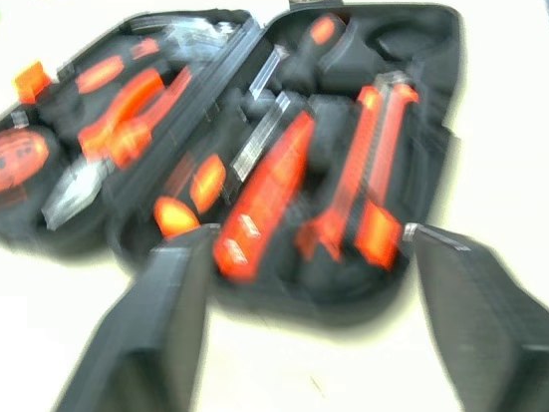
- What's the distance to the spot at pixel (102, 179) from the camera position? Give it in centimeters. A rough figure will do. Just the number.
= 22
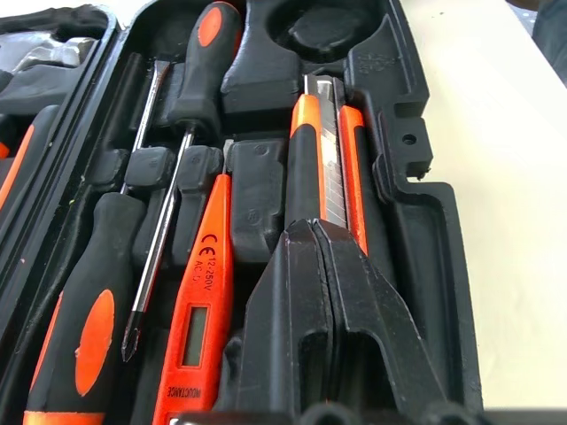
- What's the distance to the spot at pixel (534, 184) from the camera position? Give it in centimeters. A rough figure will do. Just the number.
= 13
